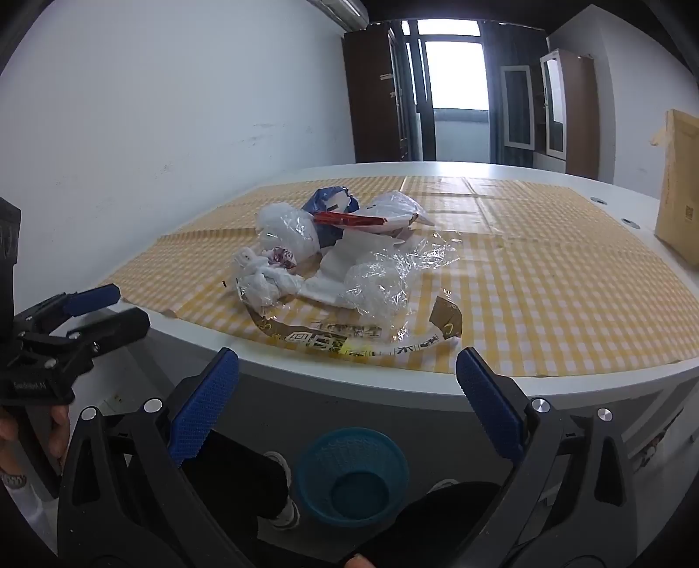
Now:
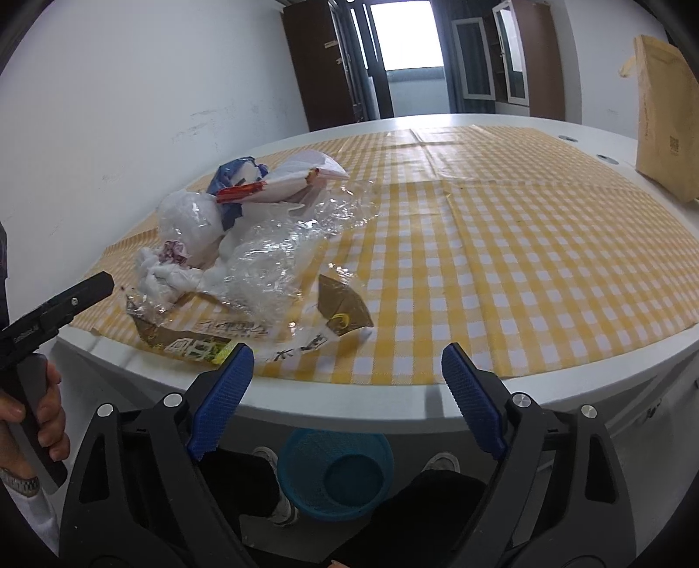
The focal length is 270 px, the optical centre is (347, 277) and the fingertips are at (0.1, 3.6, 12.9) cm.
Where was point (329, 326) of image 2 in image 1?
[442, 332]
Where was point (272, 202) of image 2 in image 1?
[375, 233]
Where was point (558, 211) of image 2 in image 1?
[584, 270]
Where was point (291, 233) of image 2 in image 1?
[403, 264]
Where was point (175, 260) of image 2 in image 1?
[283, 265]
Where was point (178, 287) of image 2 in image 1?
[284, 289]
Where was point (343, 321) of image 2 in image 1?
[449, 329]
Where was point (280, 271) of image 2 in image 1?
[399, 290]
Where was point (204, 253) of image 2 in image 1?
[302, 263]
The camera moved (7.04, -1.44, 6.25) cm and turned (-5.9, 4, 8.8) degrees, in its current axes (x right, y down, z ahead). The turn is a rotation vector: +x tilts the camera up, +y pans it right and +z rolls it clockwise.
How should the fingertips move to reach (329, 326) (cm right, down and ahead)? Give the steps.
Same point in image 1: (442, 332)
Lens distortion: too large to triangulate
Depth by eye ≈ 13.7 cm
Right of the camera = (x − centre x) × depth ÷ focal length = (329 − 347) × 13.7 ÷ 270 = -0.9 cm
Down from the camera = (y − centre y) × depth ÷ focal length = (326 − 277) × 13.7 ÷ 270 = 2.5 cm
From the fingertips = (right, down, depth) − fingertips = (-0.9, 2.5, 13.7) − (0.1, 3.6, 12.9) = (-1.0, -1.1, 0.8) cm
Between the fingers? maybe
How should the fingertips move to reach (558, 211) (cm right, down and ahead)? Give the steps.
Same point in image 1: (584, 270)
Lens distortion: too large to triangulate
Depth by eye ≈ 22.0 cm
Right of the camera ≈ 23.0 cm
Down from the camera ≈ -7.2 cm
From the fingertips = (right, down, depth) − fingertips = (23.0, -7.2, 22.0) − (0.1, 3.6, 12.9) = (22.9, -10.8, 9.1) cm
Between the fingers? no
